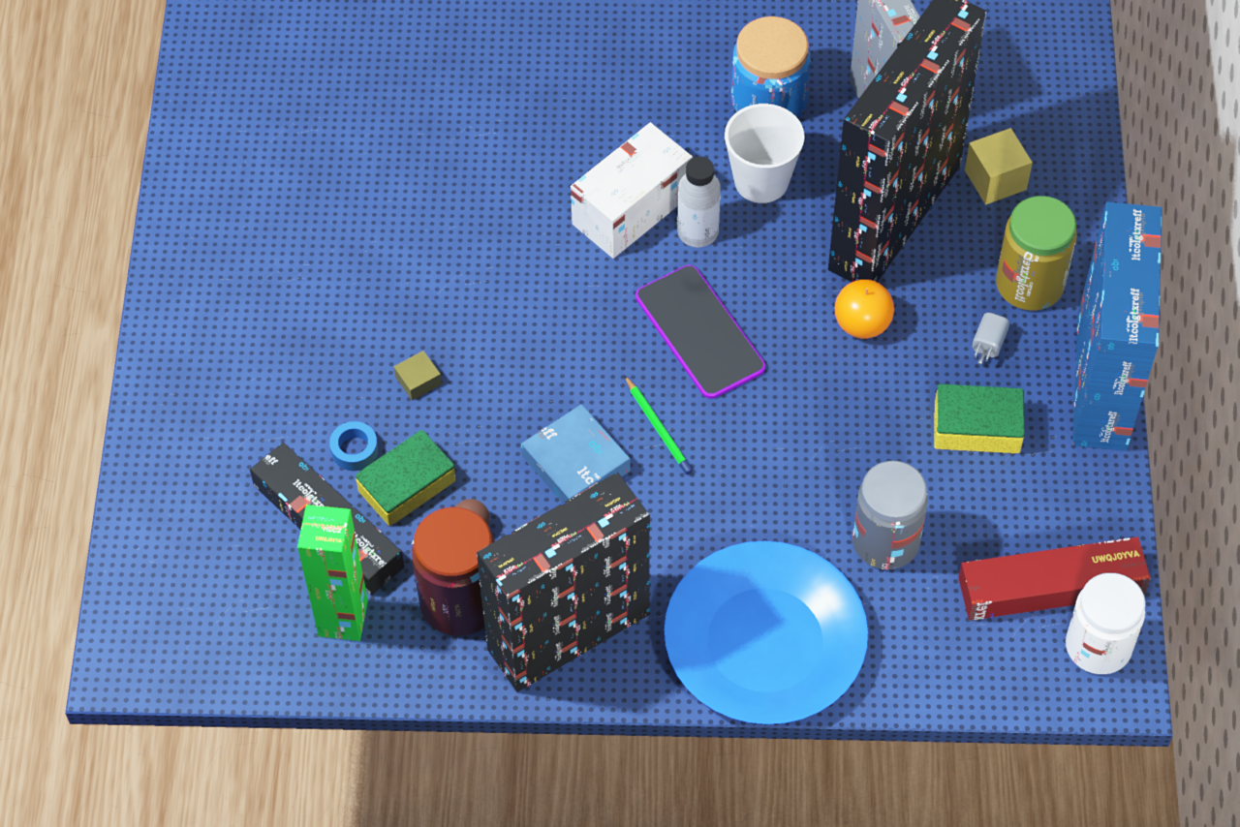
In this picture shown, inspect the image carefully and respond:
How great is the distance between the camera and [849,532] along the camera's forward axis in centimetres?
281.3

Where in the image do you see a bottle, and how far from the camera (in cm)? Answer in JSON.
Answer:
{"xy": [698, 203], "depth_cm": 292.6}

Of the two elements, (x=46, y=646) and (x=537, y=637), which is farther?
(x=46, y=646)

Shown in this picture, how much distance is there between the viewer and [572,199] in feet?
9.743

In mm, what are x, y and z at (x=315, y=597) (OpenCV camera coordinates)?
(-299, 180, 2678)

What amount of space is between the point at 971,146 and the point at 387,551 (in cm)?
79.6

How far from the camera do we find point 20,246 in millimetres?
3943

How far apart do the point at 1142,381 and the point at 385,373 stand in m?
0.797

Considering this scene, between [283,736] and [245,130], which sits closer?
[245,130]

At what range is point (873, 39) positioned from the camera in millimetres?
2980

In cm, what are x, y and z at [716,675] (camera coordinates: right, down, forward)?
(9.6, 26.2, 272.3)

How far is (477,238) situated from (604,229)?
0.490ft

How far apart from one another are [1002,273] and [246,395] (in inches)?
32.27

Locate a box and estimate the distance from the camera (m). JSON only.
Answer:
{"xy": [332, 572], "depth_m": 2.627}

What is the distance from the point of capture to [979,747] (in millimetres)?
3529

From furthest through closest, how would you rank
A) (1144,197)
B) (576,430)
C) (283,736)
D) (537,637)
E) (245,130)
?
(1144,197), (283,736), (245,130), (576,430), (537,637)

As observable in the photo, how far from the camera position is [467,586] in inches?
104.75

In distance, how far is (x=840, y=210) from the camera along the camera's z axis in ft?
9.431

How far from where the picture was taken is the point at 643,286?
2.962 meters
